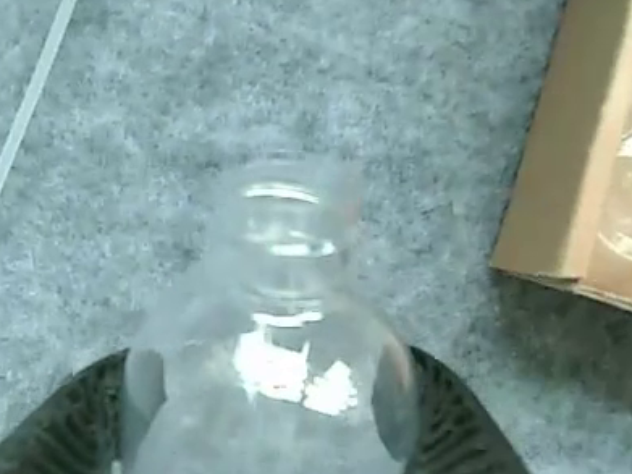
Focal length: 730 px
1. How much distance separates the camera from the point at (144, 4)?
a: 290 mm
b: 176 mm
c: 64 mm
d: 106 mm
b
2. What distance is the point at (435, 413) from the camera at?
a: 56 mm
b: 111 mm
b
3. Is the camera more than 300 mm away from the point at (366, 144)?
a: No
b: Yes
a
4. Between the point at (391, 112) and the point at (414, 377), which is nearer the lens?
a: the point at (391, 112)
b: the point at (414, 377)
b
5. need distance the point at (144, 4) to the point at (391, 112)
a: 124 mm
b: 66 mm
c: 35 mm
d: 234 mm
b
